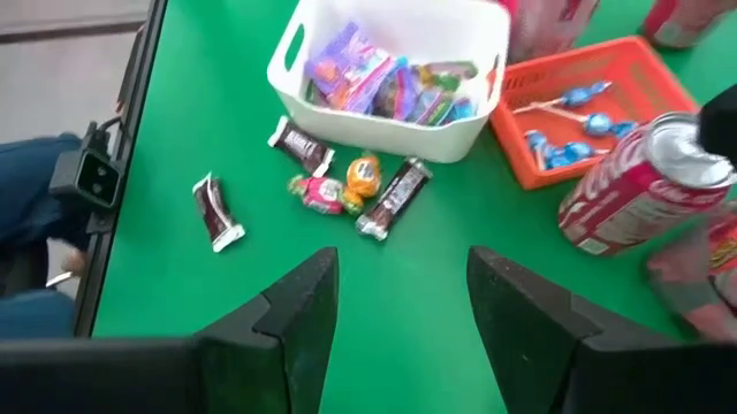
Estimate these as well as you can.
Input: What's the camera depth reading for the spot at pixel 95,326? I need it in mm.
Output: 321
Input: Compute the depth difference, the spot at pixel 357,124 minus the spot at pixel 531,326. I need it in mm.
Output: 260
Input: So which is further, the spot at pixel 352,300 or the spot at pixel 23,63?
Output: spot at pixel 23,63
Input: Estimate the camera's range to the spot at pixel 65,313. I need it in mm.
Output: 353
Input: Give me the depth of the spot at pixel 647,331. I need it in mm.
Output: 63
Input: Q: distance between the spot at pixel 23,63 and the spot at pixel 647,331? I need it in mm.
Output: 2203
Input: The spot at pixel 352,300 is how far from the spot at pixel 95,326? I need it in mm.
Output: 224
